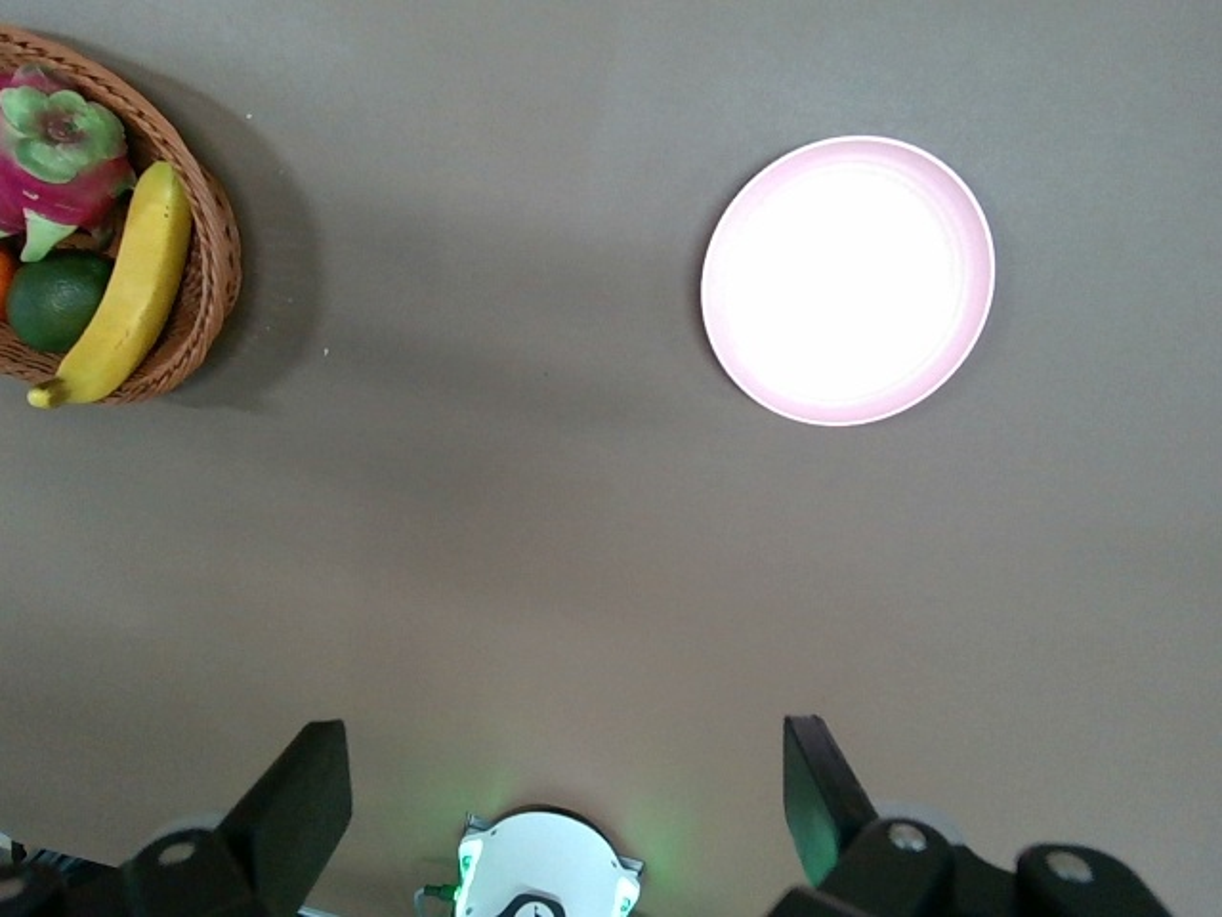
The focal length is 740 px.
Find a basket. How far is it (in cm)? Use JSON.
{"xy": [205, 300], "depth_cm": 51.7}
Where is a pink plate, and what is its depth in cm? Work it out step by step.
Location: (846, 287)
Endpoints: (740, 387), (954, 174)
Apparent size = sqrt((954 - 740)^2 + (387 - 174)^2) = 302 px
Real size: about 19.6 cm
Distance = focal length * real size / apparent size = 740 * 19.6 / 302 = 48.0 cm
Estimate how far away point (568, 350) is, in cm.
56.9
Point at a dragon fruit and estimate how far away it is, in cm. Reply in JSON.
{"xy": [65, 170], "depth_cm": 46.7}
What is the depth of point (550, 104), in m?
0.51
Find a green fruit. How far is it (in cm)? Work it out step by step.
Location: (58, 291)
Endpoints: (30, 344), (76, 251)
Apparent size = sqrt((76 - 30)^2 + (344 - 251)^2) = 104 px
Real size: about 7.7 cm
Distance = focal length * real size / apparent size = 740 * 7.7 / 104 = 54.8 cm
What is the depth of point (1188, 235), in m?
0.49
